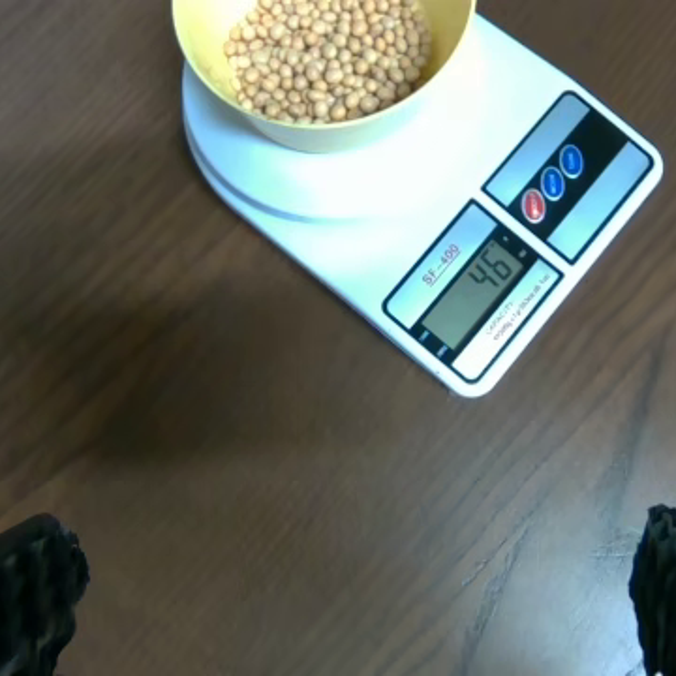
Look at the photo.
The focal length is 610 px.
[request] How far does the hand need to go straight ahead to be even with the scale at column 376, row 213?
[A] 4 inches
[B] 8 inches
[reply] B
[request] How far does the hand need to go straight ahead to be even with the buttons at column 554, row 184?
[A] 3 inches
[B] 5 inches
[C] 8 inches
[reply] C
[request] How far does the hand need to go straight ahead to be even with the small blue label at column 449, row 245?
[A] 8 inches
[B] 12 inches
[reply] A
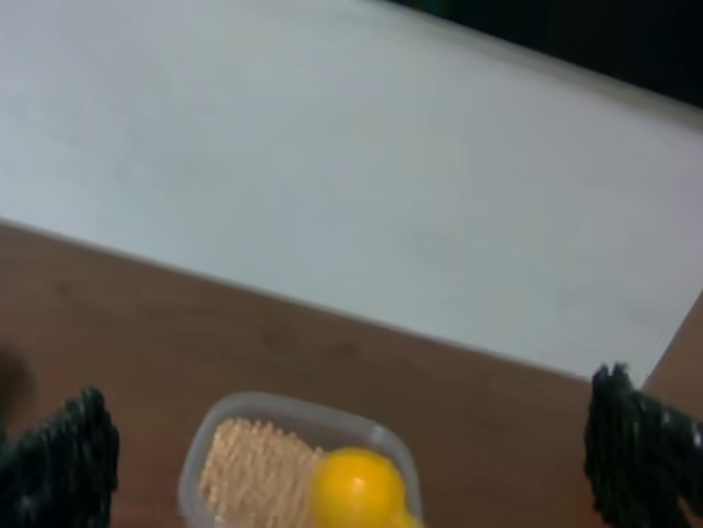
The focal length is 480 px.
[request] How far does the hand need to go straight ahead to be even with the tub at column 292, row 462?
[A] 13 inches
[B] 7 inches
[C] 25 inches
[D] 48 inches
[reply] B
